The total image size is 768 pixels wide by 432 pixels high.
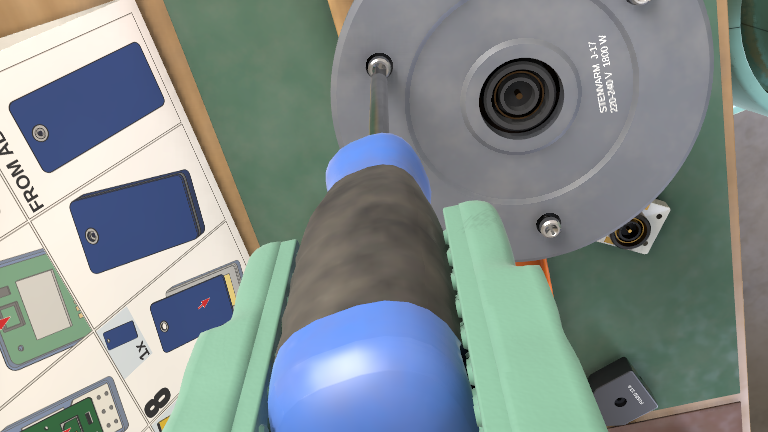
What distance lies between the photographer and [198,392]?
10.8 centimetres

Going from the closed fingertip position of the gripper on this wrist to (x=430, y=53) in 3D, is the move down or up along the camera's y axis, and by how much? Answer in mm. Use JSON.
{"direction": "up", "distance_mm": 75}

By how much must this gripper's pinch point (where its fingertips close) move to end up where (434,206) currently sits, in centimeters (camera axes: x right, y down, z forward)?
(2.3, -1.4, 16.9)

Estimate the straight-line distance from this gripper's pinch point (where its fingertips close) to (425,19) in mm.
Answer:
159

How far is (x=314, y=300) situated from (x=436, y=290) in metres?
0.019

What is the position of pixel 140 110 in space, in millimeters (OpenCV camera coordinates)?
(-162, -70, 485)

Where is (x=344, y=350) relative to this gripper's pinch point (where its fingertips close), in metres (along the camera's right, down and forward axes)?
(-0.005, 0.008, -0.053)

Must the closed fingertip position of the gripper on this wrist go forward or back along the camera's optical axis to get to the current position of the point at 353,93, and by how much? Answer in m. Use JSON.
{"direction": "forward", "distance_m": 0.146}

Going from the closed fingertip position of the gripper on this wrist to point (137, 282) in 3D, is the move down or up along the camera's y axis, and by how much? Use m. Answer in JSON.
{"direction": "down", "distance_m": 0.034}

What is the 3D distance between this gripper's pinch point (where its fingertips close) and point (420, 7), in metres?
0.160

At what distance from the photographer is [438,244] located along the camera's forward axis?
0.135 m

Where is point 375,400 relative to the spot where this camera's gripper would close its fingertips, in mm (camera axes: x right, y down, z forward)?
(0, 14, -56)

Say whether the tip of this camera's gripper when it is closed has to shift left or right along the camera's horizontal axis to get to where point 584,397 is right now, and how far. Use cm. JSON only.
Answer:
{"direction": "right", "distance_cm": 2.5}

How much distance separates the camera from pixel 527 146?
0.309 meters

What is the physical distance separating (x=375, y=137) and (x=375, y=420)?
93 mm

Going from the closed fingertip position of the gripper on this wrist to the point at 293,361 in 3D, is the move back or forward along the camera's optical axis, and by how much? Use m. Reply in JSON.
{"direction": "back", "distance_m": 0.050}

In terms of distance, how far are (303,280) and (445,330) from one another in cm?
2.8

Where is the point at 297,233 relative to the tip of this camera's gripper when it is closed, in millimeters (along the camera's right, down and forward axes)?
(-66, 4, 412)

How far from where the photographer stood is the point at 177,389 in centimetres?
51.0

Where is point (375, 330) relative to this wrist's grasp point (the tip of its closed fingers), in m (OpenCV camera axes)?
(0.000, 0.006, -0.052)
